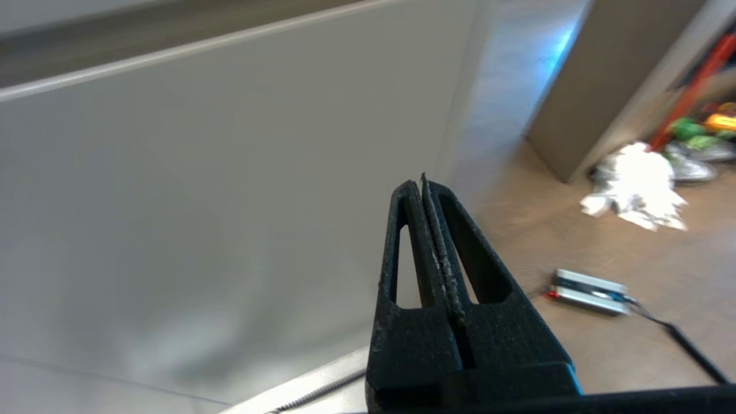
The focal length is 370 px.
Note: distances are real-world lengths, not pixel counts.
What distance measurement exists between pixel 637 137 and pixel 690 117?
18.5cm

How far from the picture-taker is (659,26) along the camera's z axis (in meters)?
0.883

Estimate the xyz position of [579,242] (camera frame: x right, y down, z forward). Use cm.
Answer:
(70.5, 11.4, 124.6)

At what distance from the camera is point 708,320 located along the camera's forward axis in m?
1.118

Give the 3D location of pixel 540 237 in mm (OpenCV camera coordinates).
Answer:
(576, 97, 1254)

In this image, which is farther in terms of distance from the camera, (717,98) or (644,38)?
(717,98)

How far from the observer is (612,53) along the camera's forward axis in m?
1.013

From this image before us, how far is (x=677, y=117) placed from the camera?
4.017 ft

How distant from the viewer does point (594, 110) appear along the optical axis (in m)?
1.138

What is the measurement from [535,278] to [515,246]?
0.382 ft

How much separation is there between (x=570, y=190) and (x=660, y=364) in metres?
0.604

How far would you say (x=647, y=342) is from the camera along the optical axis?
1.070 meters

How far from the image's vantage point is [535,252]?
1.224 metres

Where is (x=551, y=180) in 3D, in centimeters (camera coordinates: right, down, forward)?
(67.8, -10.8, 138.2)

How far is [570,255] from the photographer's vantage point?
1222 millimetres

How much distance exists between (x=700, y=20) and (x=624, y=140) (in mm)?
481

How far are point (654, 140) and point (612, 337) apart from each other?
737 millimetres

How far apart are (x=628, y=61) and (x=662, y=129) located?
0.452 meters

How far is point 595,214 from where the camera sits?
1.304m
